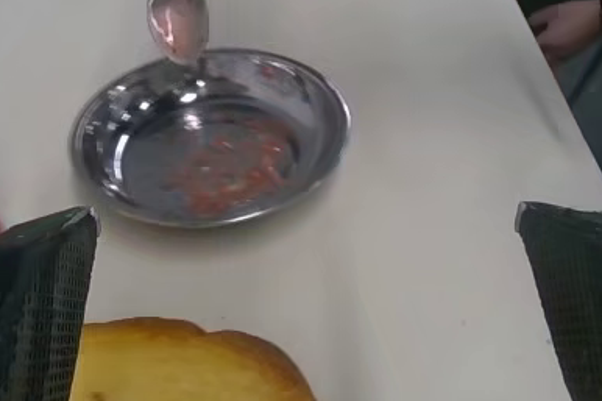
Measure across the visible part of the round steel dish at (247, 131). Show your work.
Physical span ~ 13.4 cm
Edges: (77, 166), (346, 111)
Span in pixels = sqrt((346 - 77)**2 + (166 - 111)**2) = 275 px
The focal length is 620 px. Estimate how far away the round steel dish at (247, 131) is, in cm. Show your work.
Distance = focal length * physical span / span in pixels = 620 * 13.4 / 275 = 30.2 cm
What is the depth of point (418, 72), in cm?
37.2
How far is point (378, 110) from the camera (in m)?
0.348
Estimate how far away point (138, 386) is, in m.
0.211
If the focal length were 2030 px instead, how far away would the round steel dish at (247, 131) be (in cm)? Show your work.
Distance = focal length * physical span / span in pixels = 2030 * 13.4 / 275 = 98.9 cm
